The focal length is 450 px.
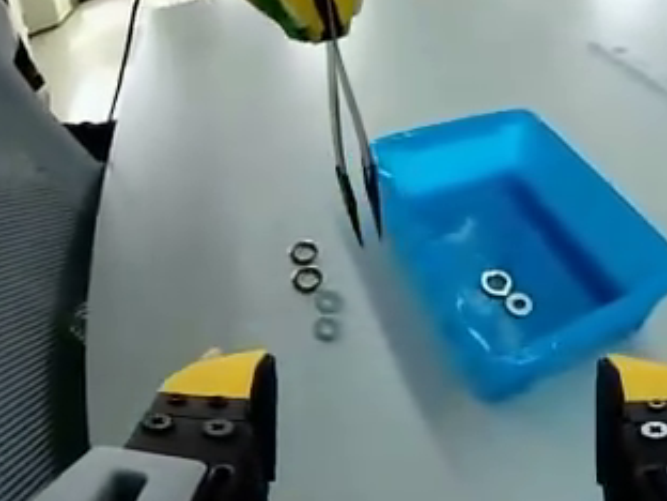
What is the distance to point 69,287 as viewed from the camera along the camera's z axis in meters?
0.301

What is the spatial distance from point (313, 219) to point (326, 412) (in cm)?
13.6

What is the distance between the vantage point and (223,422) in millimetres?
123

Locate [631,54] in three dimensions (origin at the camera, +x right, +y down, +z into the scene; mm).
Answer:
(366, -236, 432)

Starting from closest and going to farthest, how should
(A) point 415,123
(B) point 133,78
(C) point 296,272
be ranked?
1. (C) point 296,272
2. (A) point 415,123
3. (B) point 133,78

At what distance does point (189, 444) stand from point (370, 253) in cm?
18.8

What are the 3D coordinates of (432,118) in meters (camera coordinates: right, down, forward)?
(0.086, -0.114, 0.375)

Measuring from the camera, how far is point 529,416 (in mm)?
198

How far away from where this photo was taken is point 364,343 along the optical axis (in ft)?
0.791

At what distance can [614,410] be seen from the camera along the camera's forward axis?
0.364ft

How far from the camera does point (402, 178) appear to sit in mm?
292

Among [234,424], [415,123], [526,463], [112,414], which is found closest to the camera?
[234,424]

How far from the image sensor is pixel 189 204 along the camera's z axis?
0.331 metres

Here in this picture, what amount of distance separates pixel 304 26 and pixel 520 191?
218mm

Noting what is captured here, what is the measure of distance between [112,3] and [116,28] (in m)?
0.959

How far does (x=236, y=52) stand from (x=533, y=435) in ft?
1.662

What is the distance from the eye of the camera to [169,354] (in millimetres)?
247

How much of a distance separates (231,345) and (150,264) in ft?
0.298

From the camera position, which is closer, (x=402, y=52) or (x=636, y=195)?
(x=636, y=195)

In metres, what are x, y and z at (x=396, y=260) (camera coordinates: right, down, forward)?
(0.038, 0.006, 0.276)

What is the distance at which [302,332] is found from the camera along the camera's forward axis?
0.250m

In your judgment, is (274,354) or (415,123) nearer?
(274,354)
